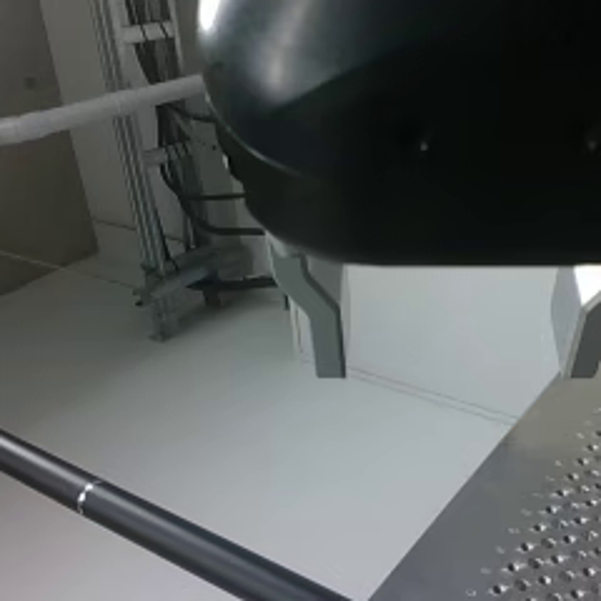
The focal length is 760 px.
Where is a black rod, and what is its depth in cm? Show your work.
Position in the image: (236, 569)
Opposite edges: (108, 528), (125, 492)
Apparent span = sqrt((125 - 108)^2 + (528 - 492)^2) = 40 px
Physical span: about 2.8 cm
Distance = focal length * physical span / apparent span = 760 * 2.8 / 40 = 53.2 cm
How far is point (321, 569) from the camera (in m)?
1.38
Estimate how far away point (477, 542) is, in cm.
48.5
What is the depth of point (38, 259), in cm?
257.1
